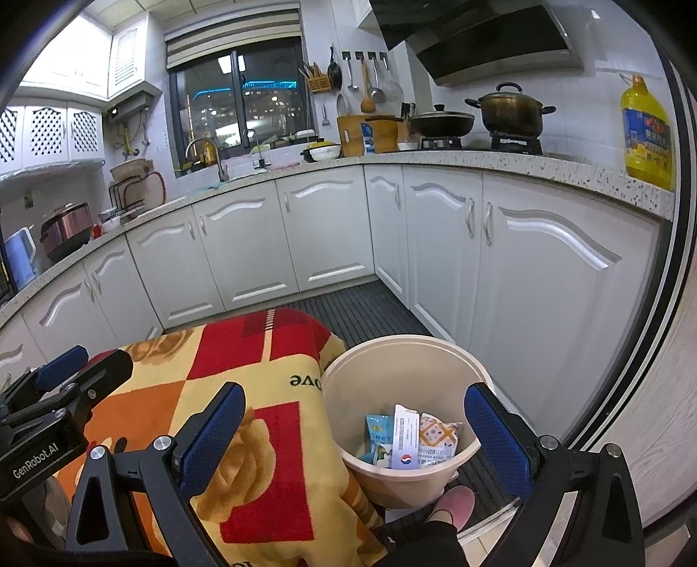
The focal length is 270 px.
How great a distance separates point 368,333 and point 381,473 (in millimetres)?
977

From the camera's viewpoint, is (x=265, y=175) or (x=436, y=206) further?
(x=265, y=175)

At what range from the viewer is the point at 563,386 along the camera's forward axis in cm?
44.4

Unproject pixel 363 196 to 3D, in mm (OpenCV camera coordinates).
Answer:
(72, -620, 1383)

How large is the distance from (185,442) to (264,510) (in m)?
0.18

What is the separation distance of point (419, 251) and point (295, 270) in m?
0.76

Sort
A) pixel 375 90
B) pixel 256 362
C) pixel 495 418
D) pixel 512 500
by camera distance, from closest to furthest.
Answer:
pixel 495 418 → pixel 256 362 → pixel 512 500 → pixel 375 90

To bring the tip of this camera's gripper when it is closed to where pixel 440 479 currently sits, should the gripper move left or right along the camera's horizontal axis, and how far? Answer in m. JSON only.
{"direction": "right", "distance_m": 0.125}

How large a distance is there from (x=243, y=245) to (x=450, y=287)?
3.474 ft

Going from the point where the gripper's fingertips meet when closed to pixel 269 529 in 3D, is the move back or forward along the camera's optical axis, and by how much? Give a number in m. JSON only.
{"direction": "forward", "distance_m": 0.036}

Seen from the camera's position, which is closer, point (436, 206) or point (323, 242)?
point (436, 206)

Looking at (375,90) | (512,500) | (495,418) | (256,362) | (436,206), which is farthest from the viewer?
(375,90)

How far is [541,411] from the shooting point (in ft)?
1.71

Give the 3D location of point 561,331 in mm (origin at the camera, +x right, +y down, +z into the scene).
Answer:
(440, 45, 435)

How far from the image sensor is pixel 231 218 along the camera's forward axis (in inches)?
48.75

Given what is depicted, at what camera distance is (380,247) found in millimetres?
1412

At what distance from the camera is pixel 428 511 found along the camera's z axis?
0.53m

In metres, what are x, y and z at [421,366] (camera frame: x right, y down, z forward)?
(0.132, 0.104, 0.482)

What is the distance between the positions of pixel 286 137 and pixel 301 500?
2048 mm

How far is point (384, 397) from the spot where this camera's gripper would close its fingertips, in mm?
429

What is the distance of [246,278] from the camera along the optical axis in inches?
56.26

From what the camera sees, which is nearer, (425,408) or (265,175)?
(425,408)

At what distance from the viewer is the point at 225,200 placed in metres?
1.19

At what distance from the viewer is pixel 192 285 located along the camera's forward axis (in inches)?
52.92

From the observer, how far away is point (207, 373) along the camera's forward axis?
13.77 inches

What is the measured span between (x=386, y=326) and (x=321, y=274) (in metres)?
0.53

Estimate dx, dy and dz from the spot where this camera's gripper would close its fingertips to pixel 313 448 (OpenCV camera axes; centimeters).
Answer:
(-3.8, 10.1, 11.2)
